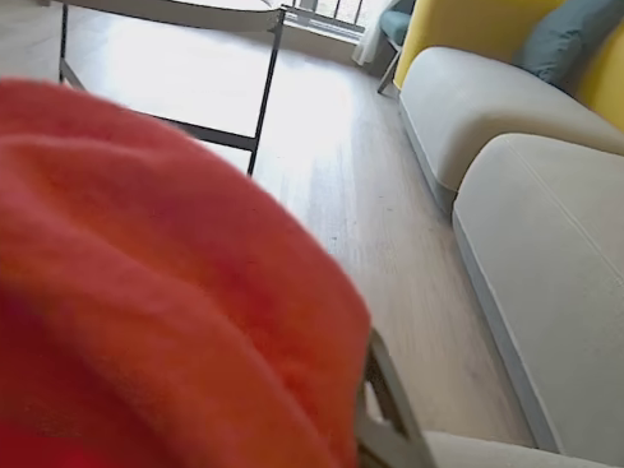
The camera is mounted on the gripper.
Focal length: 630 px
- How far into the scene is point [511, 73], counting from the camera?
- 223.1 centimeters
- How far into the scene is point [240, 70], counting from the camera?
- 273.9 centimeters
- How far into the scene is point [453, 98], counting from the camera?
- 185.6 centimeters
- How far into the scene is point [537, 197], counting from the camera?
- 114.8 centimeters
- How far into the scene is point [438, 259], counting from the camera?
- 153.9 centimeters
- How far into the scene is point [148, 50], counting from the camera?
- 269.2 centimeters
